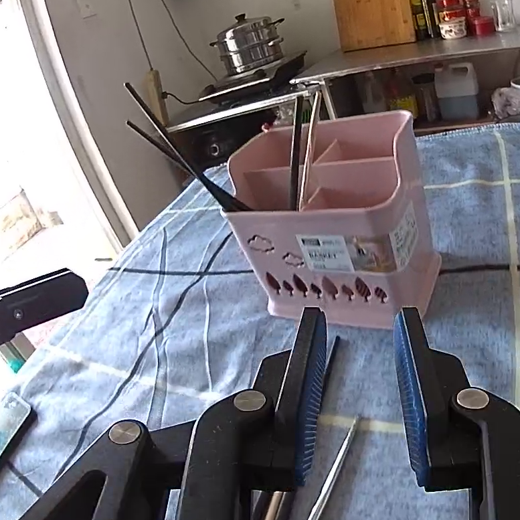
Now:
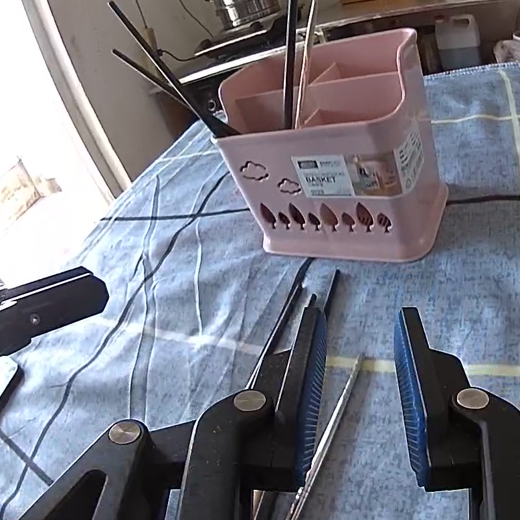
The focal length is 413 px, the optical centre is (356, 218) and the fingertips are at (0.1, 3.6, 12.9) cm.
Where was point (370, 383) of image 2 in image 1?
[366, 441]
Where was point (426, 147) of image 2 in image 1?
[420, 219]
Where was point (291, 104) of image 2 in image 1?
[296, 185]
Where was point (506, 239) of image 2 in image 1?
[492, 309]
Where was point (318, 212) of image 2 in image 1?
[320, 283]
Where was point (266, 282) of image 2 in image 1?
[271, 344]
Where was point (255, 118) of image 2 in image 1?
[263, 193]
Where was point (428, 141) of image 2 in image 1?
[422, 211]
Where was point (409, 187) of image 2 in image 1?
[403, 265]
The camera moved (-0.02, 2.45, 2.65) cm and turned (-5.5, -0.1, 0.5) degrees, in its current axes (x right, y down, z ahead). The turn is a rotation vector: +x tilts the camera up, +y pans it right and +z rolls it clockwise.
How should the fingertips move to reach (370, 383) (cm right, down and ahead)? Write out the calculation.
Same point in image 1: (366, 441)
Lens distortion: too large to triangulate
Depth ≈ 21.9 cm
Right of the camera ≈ 0.8 cm
Down from the camera ≈ 9.2 cm
Offset = (right, down, depth) − fingertips = (0.8, 9.2, 21.9) − (0.1, 3.6, 12.9) = (0.7, 5.6, 9.0) cm
Would the fingertips close on that exact spot? no
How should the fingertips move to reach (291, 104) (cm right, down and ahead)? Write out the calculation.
Same point in image 1: (296, 185)
Lens distortion: too large to triangulate
Depth ≈ 24.9 cm
Right of the camera ≈ -4.1 cm
Down from the camera ≈ -7.2 cm
Offset = (right, down, depth) − fingertips = (-4.1, -7.2, 24.9) − (0.1, 3.6, 12.9) = (-4.2, -10.8, 12.0) cm
Would the fingertips close on that exact spot? no
